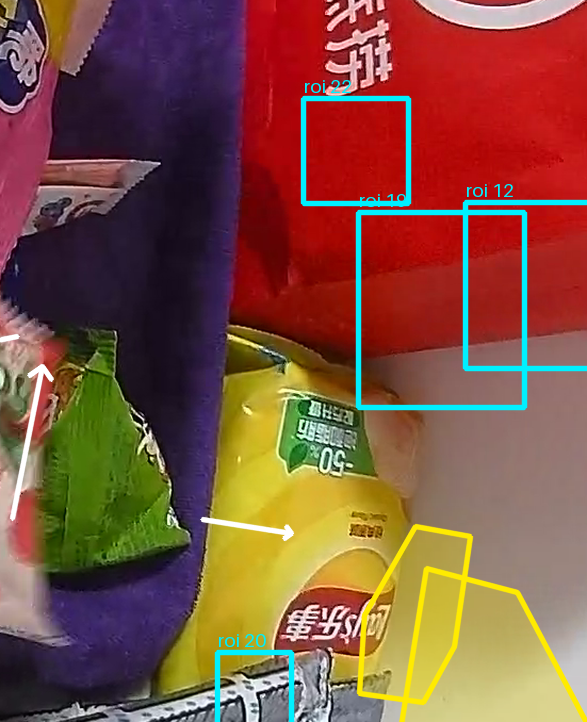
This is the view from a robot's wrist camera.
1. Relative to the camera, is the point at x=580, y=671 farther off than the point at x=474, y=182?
yes
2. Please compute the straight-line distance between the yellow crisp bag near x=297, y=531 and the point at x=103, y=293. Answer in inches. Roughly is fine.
The distance is about 4 inches.
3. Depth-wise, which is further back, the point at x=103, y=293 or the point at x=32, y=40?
The farther one is the point at x=103, y=293.
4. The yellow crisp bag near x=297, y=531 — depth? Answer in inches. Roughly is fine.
Looks like 9 inches.
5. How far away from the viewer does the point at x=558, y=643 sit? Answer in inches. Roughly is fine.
The depth is 10 inches.
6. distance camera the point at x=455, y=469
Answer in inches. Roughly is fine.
Its depth is about 11 inches.
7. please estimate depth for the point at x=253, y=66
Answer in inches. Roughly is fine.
10 inches from the camera.
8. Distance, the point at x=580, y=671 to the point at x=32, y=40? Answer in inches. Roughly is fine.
Close to 11 inches.
